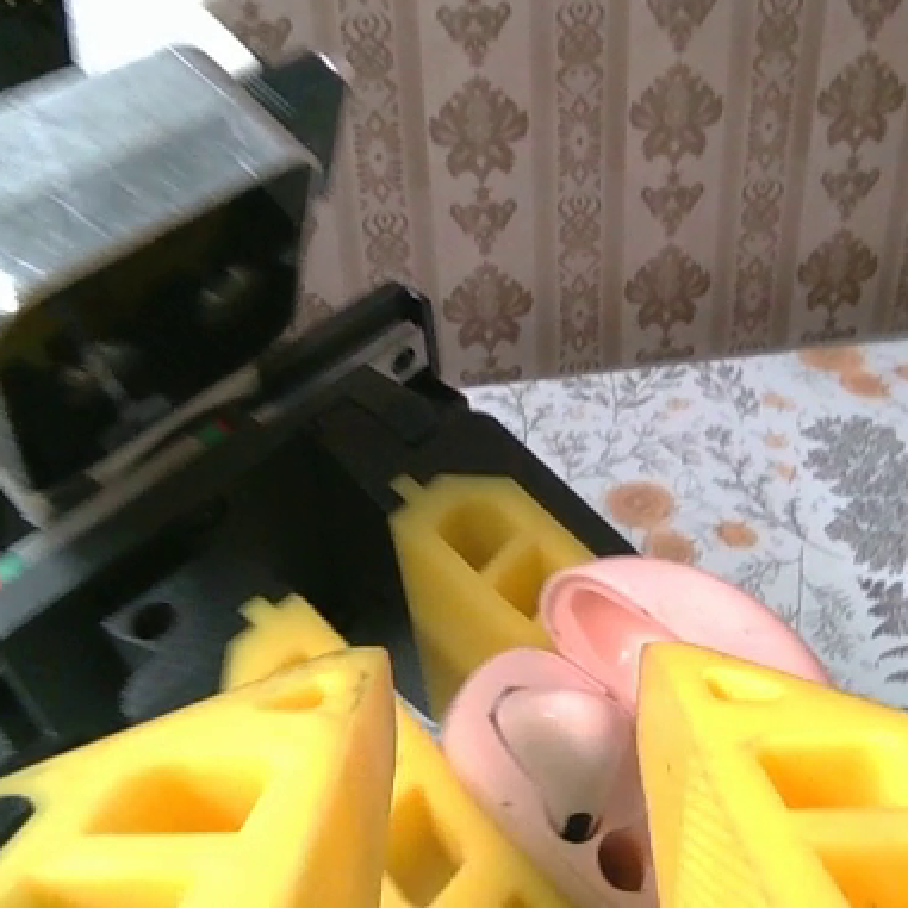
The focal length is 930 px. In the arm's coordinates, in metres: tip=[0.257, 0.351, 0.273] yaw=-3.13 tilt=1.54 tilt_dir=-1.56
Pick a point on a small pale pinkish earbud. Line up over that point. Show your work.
Small pale pinkish earbud: at (570, 739)
Going straight down, the gripper lands at: (521, 884)
Error right in the picture ~ 0.007 m
Error up in the picture ~ 0.013 m
Picture right, in the arm's axes = (cos(yaw), sin(yaw)) = (cos(-3.13), sin(-3.13)) = (-1.000, -0.012)
Picture up, in the arm's axes = (-sin(yaw), cos(yaw)) = (0.012, -1.000)
Move = error right * picture right + error up * picture up = 0.007 * (-1.000, -0.012) + 0.013 * (0.012, -1.000) = (-0.007, -0.013) m
Target = tip + move = (0.257, 0.351) + (-0.007, -0.013) = (0.250, 0.338) m
Length of the move = sqrt((-0.007)**2 + (-0.013)**2) = 0.015 m
Lined up before the move (within 0.02 m)? 0.015 < 0.02, so yes
